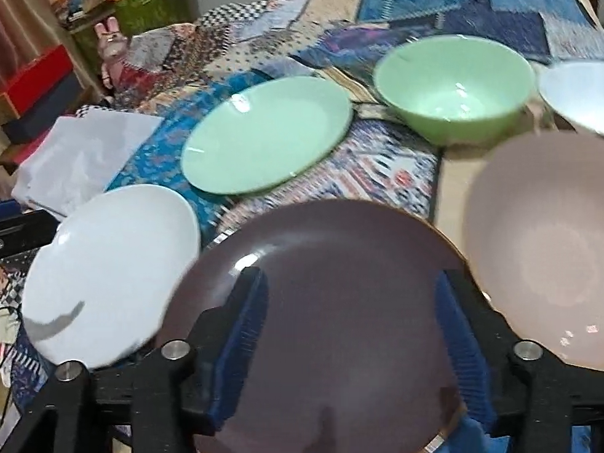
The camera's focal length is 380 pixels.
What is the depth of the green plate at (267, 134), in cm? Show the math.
Physical size ≈ 18.7 cm
Edge pixels: (187, 179), (344, 90)
Size in pixels = √((344 - 187)² + (179 - 90)²) = 180 px
Depth = focal length · physical size / size in pixels = 380 · 18.7 / 180 = 39.5 cm
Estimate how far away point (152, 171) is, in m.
0.381
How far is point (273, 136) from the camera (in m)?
0.389
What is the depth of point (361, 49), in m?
0.516
